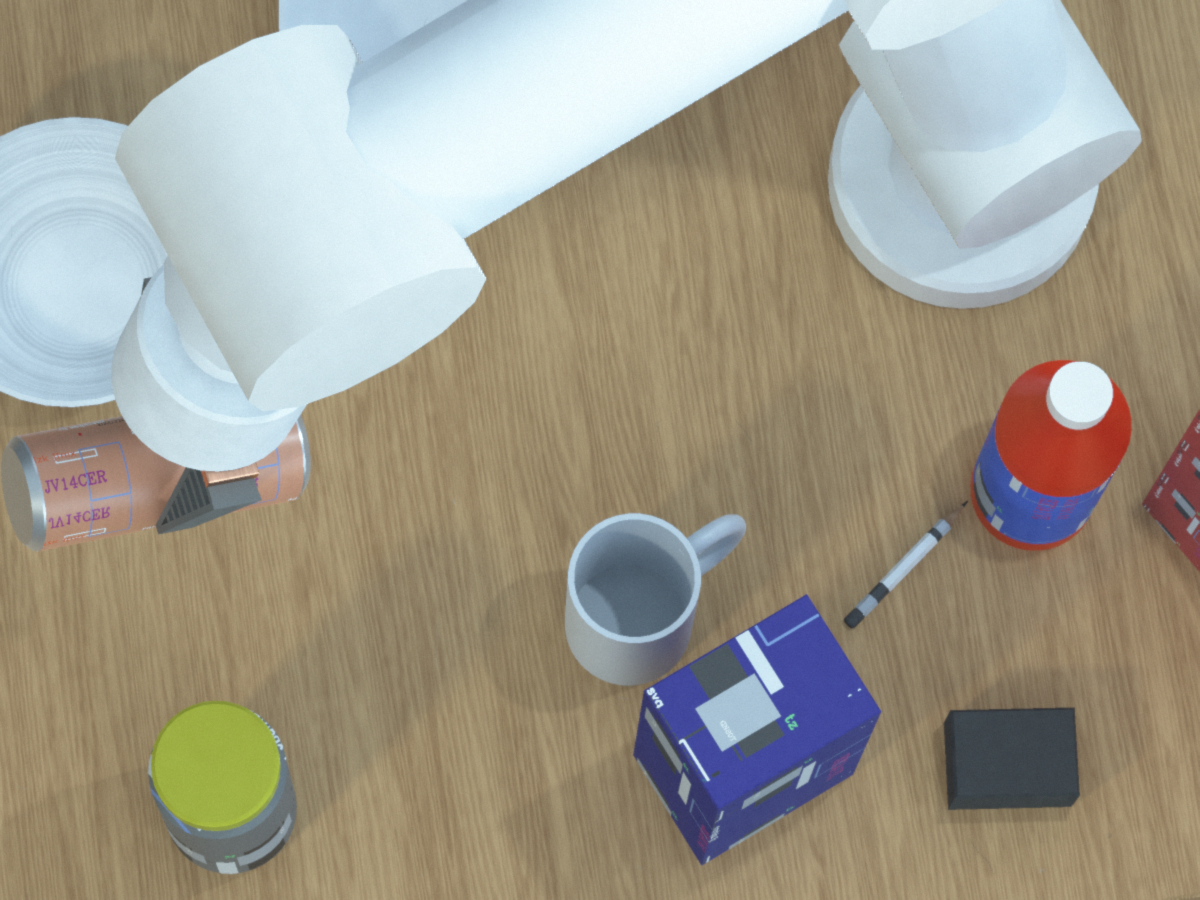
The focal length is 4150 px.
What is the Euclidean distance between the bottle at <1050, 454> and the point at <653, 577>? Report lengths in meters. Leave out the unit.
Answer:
0.24
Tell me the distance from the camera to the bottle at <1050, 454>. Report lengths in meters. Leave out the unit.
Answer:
2.01
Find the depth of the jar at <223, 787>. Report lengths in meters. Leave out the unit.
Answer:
1.97
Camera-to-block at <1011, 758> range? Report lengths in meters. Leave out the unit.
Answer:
2.08
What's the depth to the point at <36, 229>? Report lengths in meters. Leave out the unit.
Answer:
2.17
